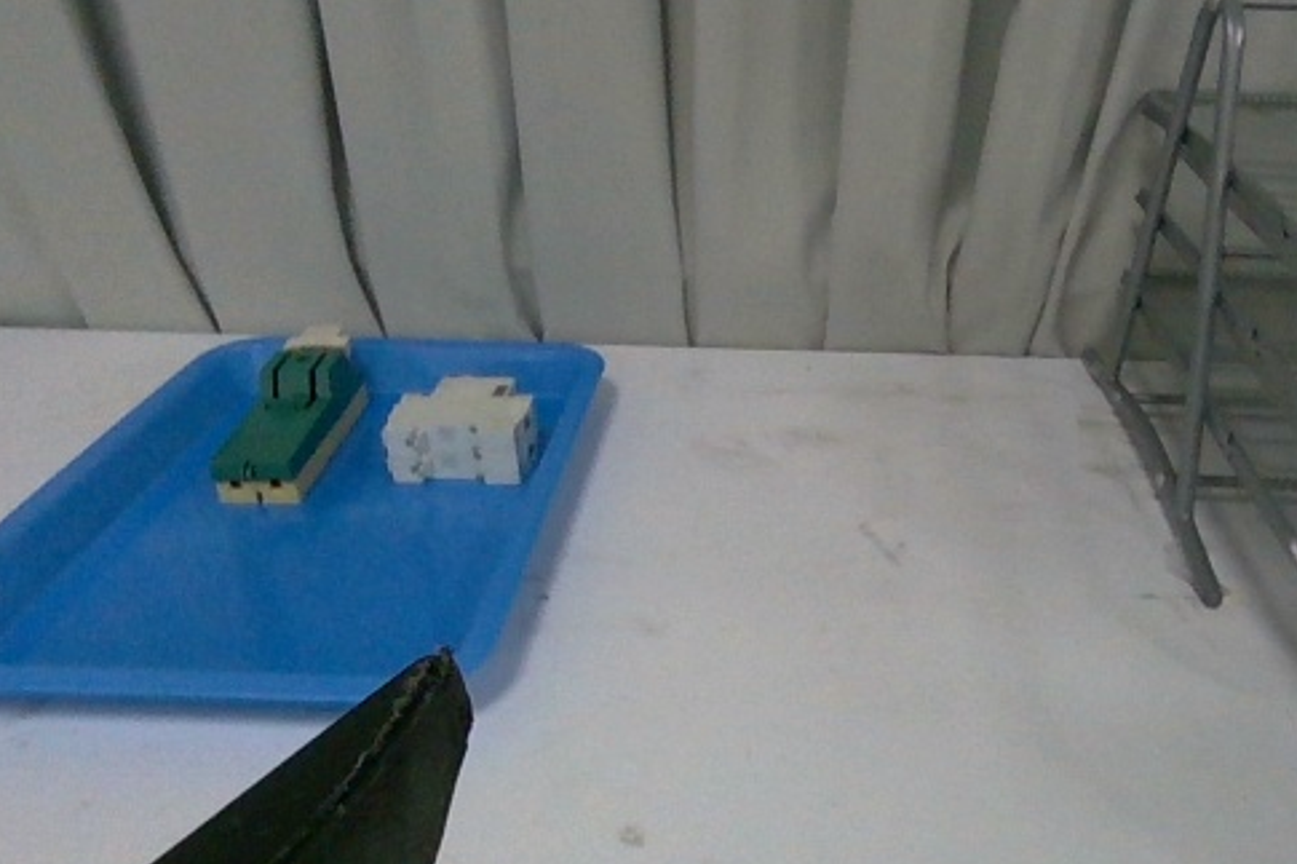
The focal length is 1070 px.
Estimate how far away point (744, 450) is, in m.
0.64
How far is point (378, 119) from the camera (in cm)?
66.9
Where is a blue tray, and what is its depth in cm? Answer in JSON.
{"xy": [175, 584], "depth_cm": 52.8}
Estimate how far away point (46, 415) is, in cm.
66.7
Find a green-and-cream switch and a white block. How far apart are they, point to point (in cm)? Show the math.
Green-and-cream switch: pixel (282, 429), depth ≈ 60.1 cm
White block: pixel (461, 434), depth ≈ 59.4 cm
Gap across the image ≈ 10.4 cm
Depth gap = 60.1 − 59.4 = 0.7 cm
Total distance = √(gap across the image² + depth gap²) = √(10.4² + 0.7²) = 10.4 cm
